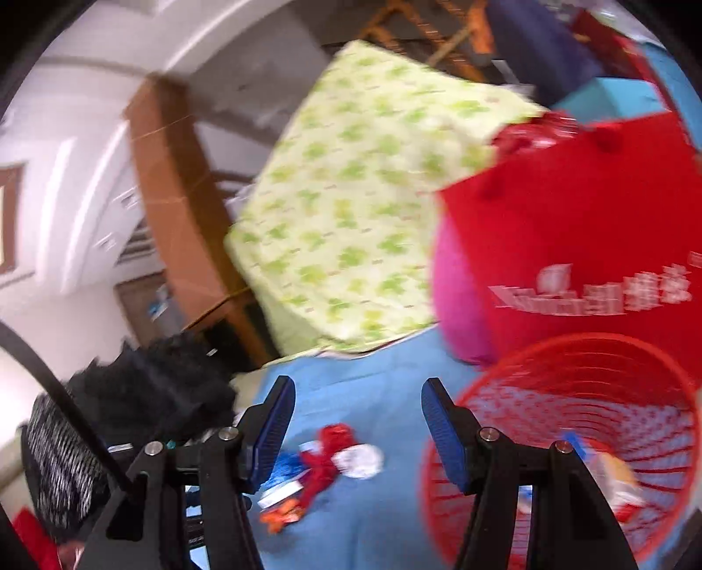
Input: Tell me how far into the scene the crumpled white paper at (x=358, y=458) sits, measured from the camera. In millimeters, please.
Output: 390 mm.
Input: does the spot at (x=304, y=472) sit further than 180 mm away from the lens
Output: Yes.
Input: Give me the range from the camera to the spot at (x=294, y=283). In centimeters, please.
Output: 128.5 cm.
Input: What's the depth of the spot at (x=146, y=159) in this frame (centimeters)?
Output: 110.0 cm.
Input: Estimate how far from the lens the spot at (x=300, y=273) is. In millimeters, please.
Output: 1297 mm.
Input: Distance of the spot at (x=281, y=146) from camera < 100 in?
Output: Yes.
